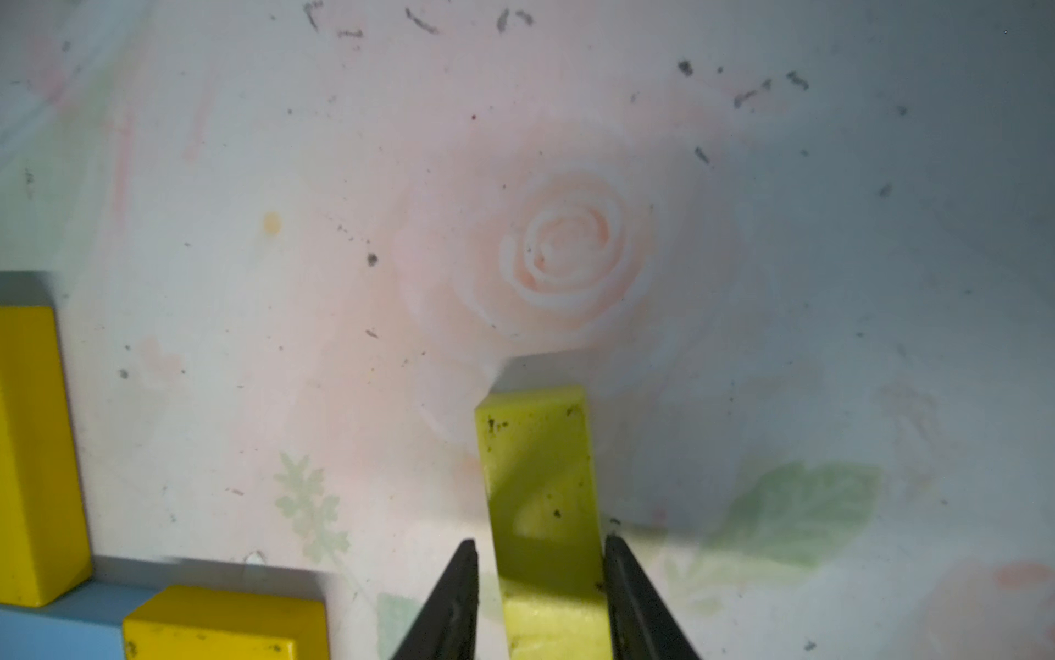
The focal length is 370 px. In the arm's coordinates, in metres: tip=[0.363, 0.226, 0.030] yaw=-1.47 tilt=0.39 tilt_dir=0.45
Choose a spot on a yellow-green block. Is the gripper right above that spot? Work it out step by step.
Yellow-green block: pixel (537, 457)
Spot straight below the gripper: (530, 549)
Gap right in the image ≈ 0.002 m
Gap up in the image ≈ 0.025 m
Image right, in the arm's axes = (cos(yaw), sin(yaw)) = (cos(-1.47), sin(-1.47)) = (0.101, -0.995)
Image up, in the arm's axes = (-sin(yaw), cos(yaw)) = (0.995, 0.101)
Move = gap right * image right + gap up * image up = 0.002 * (0.101, -0.995) + 0.025 * (0.995, 0.101) = (0.025, 0.001) m
New position = tip + move = (0.363, 0.226) + (0.025, 0.001) = (0.388, 0.227) m
Length of the move = sqrt(0.025^2 + 0.001^2) = 0.025 m
Lined up (within 0.02 m)? 0.025 >= 0.02, so no
